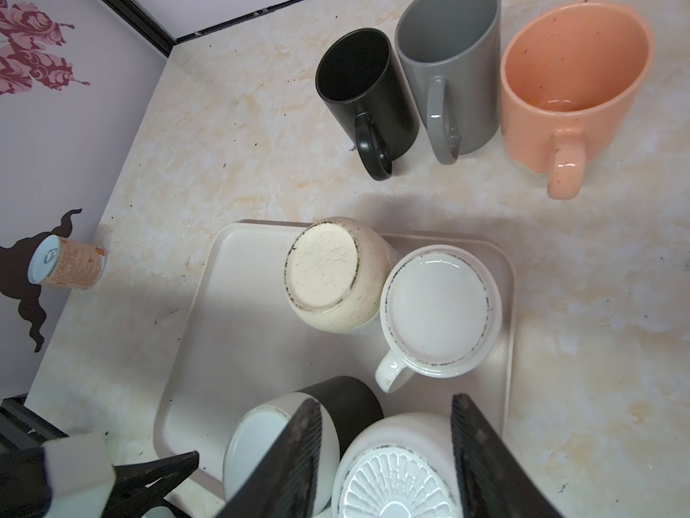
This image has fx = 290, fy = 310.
<question>Suppose the cream-based mug near <324, 269> gets towed away from the white mug near <440, 309>. Which side of the cream-based mug near <324, 269> is at the front, left or right?</question>
<answer>Left.</answer>
<question>If you removed whichever of the white mug near <440, 309> or the cream-based mug near <324, 269> is further right in the image, which would remain?</question>
<answer>The cream-based mug.</answer>
